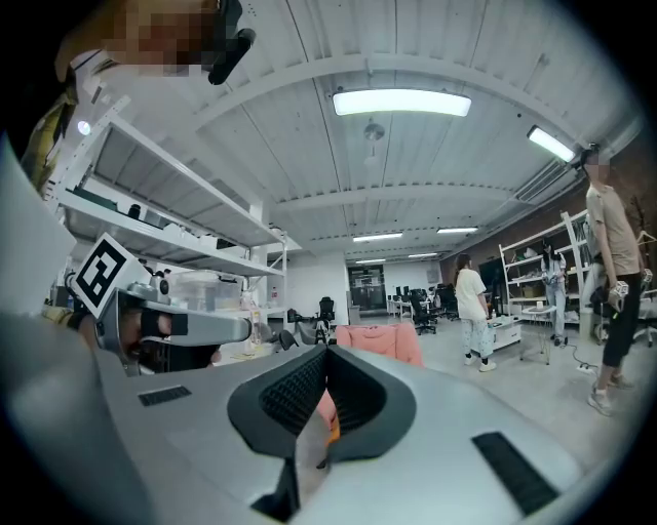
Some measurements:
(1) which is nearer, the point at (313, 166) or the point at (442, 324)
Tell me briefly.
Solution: I'd say the point at (313, 166).
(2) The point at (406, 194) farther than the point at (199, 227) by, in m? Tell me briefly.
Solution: Close to 1.07 metres.
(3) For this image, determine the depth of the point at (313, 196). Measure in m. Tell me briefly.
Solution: About 2.63 metres.
